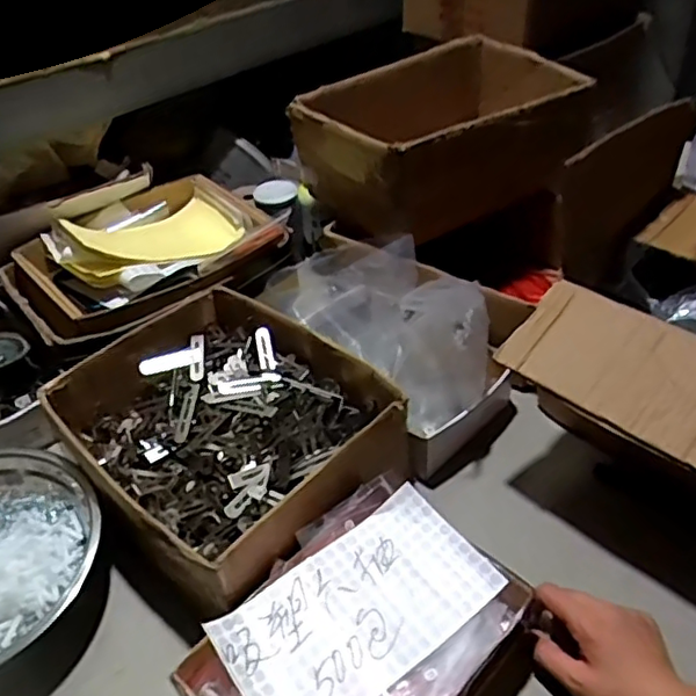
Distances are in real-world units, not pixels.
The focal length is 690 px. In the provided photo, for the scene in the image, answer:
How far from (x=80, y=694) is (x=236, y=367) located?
347 millimetres

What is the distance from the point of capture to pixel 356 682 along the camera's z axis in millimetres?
521

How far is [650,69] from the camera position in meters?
1.513

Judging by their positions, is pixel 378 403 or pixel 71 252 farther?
pixel 71 252

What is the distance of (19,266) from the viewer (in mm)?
882

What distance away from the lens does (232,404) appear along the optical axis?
73.7 centimetres

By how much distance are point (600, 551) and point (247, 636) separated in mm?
342

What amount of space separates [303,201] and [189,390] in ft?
1.193

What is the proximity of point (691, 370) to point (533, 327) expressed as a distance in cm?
13.9

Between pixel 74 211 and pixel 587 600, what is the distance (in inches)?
30.27

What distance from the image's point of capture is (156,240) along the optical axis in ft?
3.161

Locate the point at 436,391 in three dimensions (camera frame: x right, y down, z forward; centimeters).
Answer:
(9.7, 4.8, 75.4)

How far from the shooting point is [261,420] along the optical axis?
714mm

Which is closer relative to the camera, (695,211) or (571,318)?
(571,318)

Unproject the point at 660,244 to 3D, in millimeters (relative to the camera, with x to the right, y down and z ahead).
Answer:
(328, -109, 721)

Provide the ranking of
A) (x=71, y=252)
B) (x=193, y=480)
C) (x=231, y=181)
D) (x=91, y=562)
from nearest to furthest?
(x=91, y=562), (x=193, y=480), (x=71, y=252), (x=231, y=181)

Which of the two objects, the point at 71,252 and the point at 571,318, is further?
the point at 71,252

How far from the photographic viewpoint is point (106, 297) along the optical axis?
2.825ft

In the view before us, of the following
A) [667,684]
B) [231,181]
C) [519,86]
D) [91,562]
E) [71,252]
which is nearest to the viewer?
[667,684]

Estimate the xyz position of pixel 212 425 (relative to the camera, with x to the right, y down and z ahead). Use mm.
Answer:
(-145, 83, 737)

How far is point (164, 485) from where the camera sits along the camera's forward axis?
72.4 centimetres

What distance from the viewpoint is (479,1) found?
916 mm

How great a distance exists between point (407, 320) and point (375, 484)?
20.0 centimetres
